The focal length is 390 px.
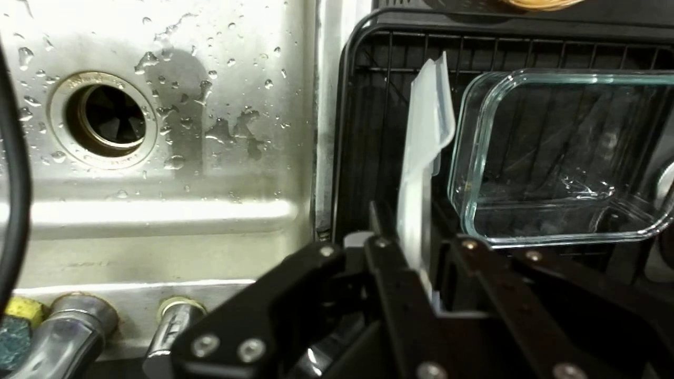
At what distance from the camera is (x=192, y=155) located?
0.472m

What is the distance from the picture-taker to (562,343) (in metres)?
0.076

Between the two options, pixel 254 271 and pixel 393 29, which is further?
pixel 254 271

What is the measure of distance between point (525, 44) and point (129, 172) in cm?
44.5

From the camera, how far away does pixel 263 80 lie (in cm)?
44.5

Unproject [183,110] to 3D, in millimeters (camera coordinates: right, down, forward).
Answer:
(-180, -93, 451)

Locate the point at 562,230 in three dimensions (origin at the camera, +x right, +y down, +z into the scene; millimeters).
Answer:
(183, 34, 313)

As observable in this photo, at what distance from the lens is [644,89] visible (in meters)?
0.324

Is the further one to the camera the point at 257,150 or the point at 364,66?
the point at 257,150

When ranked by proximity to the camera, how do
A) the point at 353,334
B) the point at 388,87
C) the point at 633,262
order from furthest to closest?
the point at 633,262, the point at 388,87, the point at 353,334

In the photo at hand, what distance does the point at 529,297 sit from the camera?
9.4 centimetres

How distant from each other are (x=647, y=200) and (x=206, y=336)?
400 millimetres

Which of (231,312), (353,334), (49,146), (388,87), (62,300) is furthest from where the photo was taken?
(49,146)

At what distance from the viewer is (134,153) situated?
0.468 m

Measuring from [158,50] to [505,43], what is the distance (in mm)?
352

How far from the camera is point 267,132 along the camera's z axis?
1.541ft

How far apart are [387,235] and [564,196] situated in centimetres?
28.8

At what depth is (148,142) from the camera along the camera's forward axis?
46.3 cm

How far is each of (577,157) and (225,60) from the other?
37.0cm

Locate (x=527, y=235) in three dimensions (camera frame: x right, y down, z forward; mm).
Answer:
(149, 36, 303)

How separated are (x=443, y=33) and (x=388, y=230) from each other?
0.199 meters

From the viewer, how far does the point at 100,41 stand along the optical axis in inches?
16.34

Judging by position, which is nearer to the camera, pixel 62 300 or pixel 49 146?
pixel 62 300
